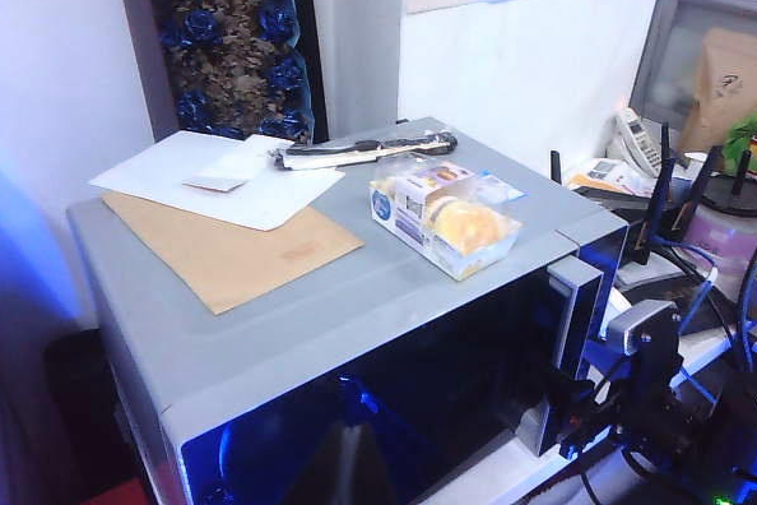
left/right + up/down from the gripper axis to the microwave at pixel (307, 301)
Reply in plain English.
It's 2.8 in to the left and 8.1 in down in the gripper's frame.
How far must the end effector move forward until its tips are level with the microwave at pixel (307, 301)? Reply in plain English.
11.4 in more.
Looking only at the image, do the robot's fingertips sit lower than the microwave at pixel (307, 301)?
Yes.
